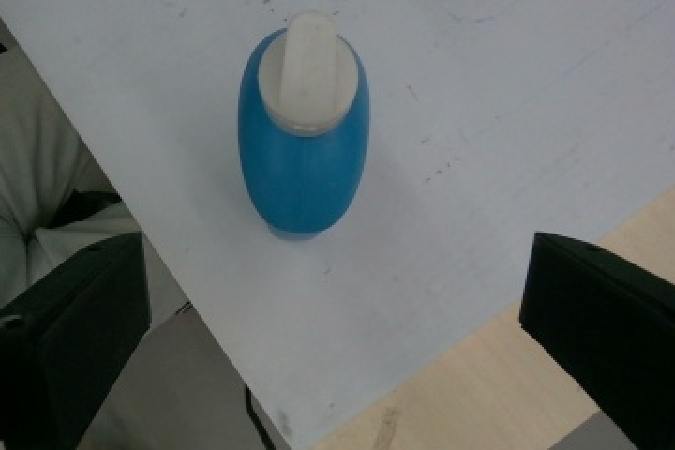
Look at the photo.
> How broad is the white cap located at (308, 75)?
Just about 3.2 centimetres.
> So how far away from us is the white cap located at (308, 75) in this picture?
Close to 12.4 centimetres.
